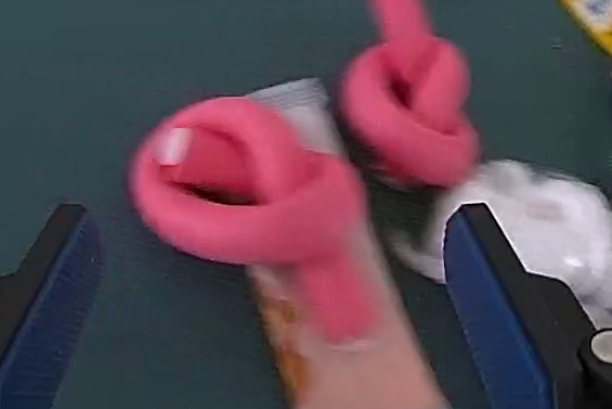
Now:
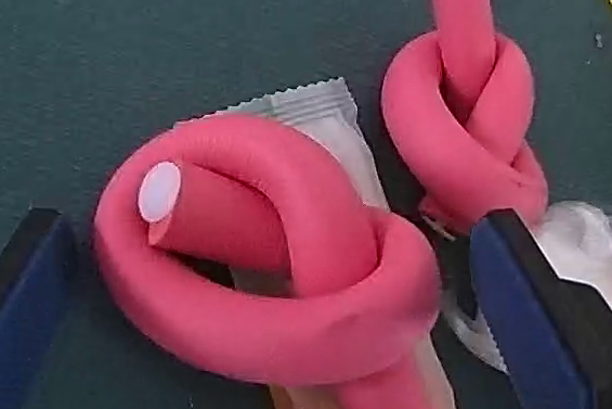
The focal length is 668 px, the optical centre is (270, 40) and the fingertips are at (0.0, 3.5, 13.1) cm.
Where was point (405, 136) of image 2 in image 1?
[354, 113]
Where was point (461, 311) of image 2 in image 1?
[412, 247]
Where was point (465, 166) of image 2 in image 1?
[399, 133]
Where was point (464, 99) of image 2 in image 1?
[409, 87]
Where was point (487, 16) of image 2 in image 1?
[422, 25]
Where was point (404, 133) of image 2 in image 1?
[354, 112]
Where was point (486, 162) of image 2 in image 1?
[419, 129]
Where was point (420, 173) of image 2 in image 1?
[367, 139]
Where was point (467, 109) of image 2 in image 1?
[409, 94]
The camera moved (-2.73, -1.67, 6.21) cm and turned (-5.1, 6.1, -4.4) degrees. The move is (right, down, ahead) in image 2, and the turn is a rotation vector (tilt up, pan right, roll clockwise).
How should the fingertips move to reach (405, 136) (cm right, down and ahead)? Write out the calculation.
Match in image 1: (354, 113)
Lens distortion: small
With the camera's turn undone = (354, 113) rotated by (5.1, -6.1, 4.4) degrees = (279, 56)
Disparity in x = 279 − 405 = -126 px
Pixels from centre = 279 − 270 = 9 px
Depth = (focal length × move right − pixels from centre × move ahead) ÷ disparity = (668 × (-2.73) − 9 × 6.21) ÷ (-126) = (-1823.64 − 55.89) ÷ (-126) = -1879.53 ÷ (-126) = 14.9 cm
Right of the camera = (x − centre x) × depth ÷ focal length = (405 − 270) × 14.9 ÷ 668 = 3.0 cm
Down from the camera = (y − centre y) × depth ÷ focal length = (136 − 40) × 14.9 ÷ 668 = 2.1 cm
From the fingertips = (right, down, depth) − fingertips = (3.0, 2.1, 14.9) − (0.0, 3.5, 13.1) = (3.0, -1.4, 1.8) cm
Would closing now pinch that exact spot? no
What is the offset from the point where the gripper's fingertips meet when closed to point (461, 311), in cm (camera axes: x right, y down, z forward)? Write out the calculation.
Match in image 1: (412, 247)
Lens distortion: too large to triangulate
Depth ≈ 14.0 cm
Right of the camera ≈ 4.4 cm
Down from the camera ≈ 6.2 cm
From the fingertips = (right, down, depth) − fingertips = (4.4, 6.2, 14.0) − (0.0, 3.5, 13.1) = (4.4, 2.7, 0.9) cm
Would closing now pinch that exact spot? no
